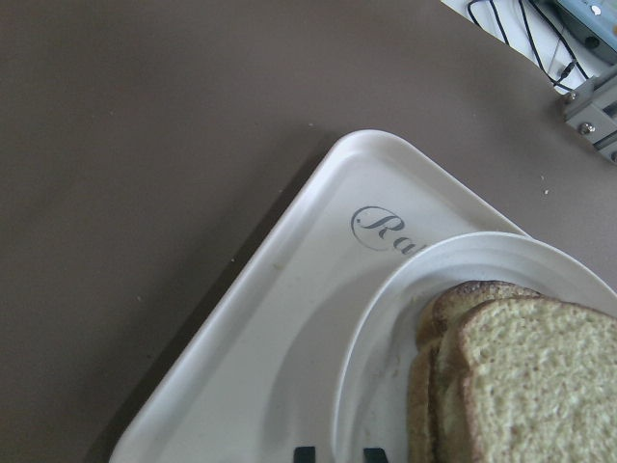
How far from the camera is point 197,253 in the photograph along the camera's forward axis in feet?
0.636

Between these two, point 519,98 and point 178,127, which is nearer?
point 178,127

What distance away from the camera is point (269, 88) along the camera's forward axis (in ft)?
0.791

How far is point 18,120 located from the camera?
0.616 ft

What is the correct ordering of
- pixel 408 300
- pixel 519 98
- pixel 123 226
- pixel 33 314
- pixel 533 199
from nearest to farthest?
pixel 33 314
pixel 123 226
pixel 408 300
pixel 533 199
pixel 519 98

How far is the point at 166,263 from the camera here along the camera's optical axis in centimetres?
18.8

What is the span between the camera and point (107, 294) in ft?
0.575

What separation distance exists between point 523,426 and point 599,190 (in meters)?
0.217

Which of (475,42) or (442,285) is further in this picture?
(475,42)

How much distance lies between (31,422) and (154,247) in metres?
0.075

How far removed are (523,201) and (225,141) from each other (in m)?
0.187

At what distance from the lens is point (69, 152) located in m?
0.190

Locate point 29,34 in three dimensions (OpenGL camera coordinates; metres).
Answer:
(-0.127, 0.091, -0.203)

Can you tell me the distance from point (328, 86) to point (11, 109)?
0.512 ft

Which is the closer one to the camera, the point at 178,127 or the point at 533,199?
the point at 178,127

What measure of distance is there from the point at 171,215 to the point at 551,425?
0.567 ft

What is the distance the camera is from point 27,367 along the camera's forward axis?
157mm

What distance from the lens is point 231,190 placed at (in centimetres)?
21.1

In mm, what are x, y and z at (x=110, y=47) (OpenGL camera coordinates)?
(-96, 90, -216)

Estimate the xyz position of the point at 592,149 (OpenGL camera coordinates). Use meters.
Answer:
(0.206, 0.062, -0.325)

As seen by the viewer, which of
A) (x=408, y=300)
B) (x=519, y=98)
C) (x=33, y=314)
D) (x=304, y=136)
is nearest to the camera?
(x=33, y=314)

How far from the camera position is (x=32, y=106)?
0.192 meters

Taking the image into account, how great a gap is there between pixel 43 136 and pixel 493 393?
20.8 centimetres
